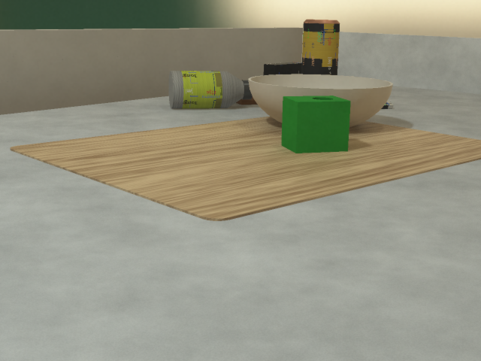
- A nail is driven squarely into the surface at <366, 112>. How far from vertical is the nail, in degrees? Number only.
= 50
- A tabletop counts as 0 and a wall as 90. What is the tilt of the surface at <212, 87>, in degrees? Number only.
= 77
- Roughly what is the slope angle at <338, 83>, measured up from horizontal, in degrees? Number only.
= 76
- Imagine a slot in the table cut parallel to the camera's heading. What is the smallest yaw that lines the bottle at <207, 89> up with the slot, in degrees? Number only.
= 77
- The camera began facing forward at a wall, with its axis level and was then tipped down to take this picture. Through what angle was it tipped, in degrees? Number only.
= 14
